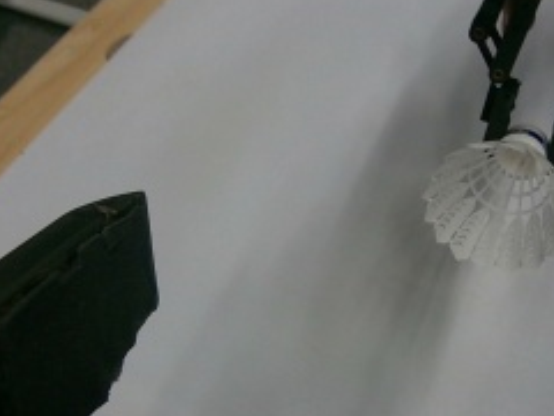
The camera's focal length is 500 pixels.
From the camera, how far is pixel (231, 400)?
About 0.299 meters.

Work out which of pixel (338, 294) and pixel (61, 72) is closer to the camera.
Pixel (338, 294).

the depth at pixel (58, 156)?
About 0.436 meters.

